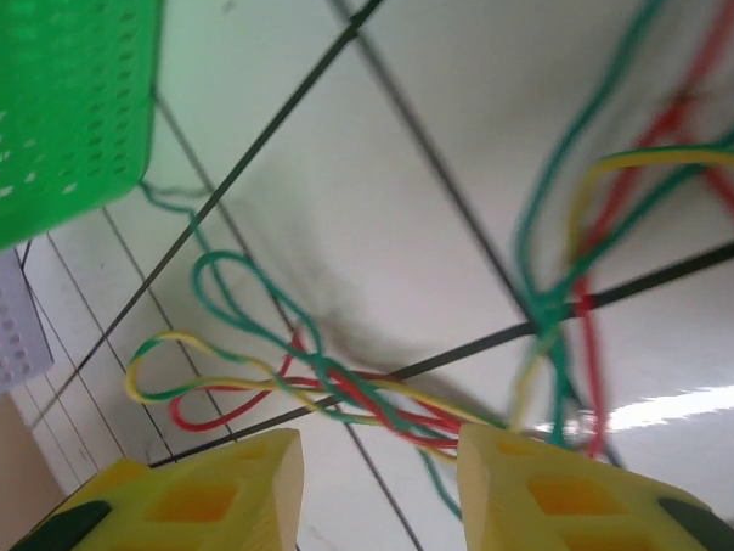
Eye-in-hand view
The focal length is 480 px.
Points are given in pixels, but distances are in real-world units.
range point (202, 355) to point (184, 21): 16.4 cm
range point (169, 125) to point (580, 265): 17.9 cm
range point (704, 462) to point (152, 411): 32.3 cm
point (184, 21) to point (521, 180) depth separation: 5.8 cm
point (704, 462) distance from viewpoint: 11.9 cm
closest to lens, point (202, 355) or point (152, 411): point (202, 355)
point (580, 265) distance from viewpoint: 12.0 cm
